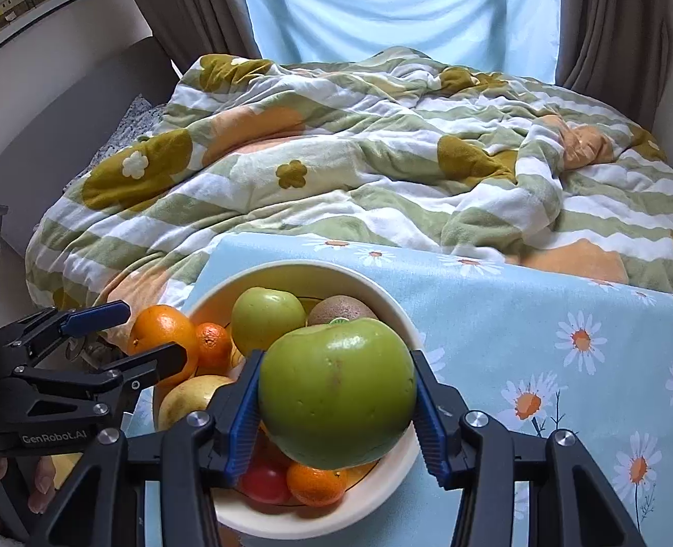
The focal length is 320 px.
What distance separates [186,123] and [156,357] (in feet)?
2.88

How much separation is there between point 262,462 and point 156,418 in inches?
3.50

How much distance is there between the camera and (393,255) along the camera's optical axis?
0.28m

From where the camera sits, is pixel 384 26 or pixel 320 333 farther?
pixel 384 26

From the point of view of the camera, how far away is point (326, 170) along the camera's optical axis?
0.61m

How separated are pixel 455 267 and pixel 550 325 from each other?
0.10 metres

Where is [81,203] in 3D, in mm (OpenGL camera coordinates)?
(-667, 187, -608)

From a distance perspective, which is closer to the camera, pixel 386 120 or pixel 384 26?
pixel 386 120

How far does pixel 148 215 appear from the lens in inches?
24.83

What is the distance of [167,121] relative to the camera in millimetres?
779

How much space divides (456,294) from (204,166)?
2.243 feet

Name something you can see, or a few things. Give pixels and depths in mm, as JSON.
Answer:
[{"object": "cream ceramic bowl", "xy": [361, 500], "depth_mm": 146}, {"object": "light blue daisy-print cloth", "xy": [564, 391], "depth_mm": 177}, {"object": "green-striped flowered quilt", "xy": [359, 176], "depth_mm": 602}]

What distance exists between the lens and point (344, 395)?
0.08 m

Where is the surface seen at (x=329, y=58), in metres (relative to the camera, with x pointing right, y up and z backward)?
(-0.031, 0.970, -1.176)

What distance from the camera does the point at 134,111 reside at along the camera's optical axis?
96.1 centimetres

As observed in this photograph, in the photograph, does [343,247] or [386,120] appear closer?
[343,247]

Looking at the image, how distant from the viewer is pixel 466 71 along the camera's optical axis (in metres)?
0.82

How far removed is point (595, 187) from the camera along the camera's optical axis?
0.51m
